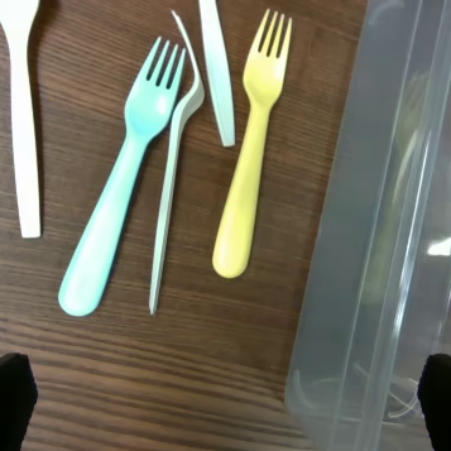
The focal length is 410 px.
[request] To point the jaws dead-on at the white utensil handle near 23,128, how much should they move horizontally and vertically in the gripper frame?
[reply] left by 10.9 cm, up by 2.5 cm
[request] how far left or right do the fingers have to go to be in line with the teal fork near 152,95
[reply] left by 4.4 cm
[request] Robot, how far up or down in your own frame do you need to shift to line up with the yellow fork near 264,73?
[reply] up by 4.7 cm
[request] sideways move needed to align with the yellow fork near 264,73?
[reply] right by 2.1 cm
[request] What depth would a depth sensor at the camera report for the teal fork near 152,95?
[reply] approximately 23.2 cm
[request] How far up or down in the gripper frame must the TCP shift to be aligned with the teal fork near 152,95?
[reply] up by 3.8 cm
